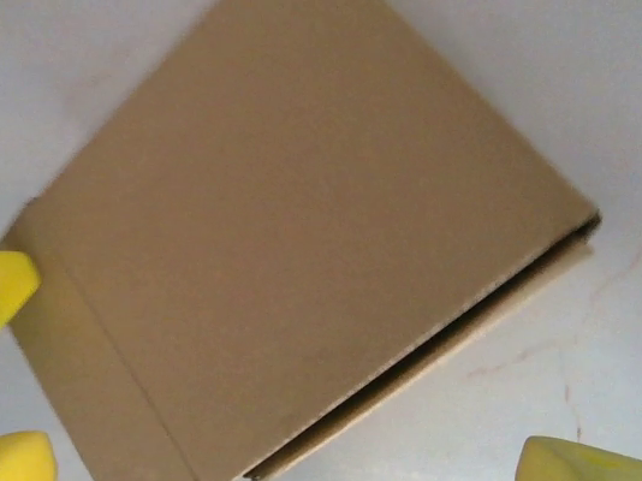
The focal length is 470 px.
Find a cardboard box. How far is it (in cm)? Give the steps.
Pixel: (303, 211)
Endpoints: (70, 436), (453, 72)
Span in the image = sqrt((453 - 70)^2 + (436 - 72)^2) = 528 px
True span ≈ 19.4 cm
Depth = focal length * true span / span in the image = 470 * 19.4 / 528 = 17.3 cm
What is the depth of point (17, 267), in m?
0.19
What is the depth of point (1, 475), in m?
0.08
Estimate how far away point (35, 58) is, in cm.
31.6
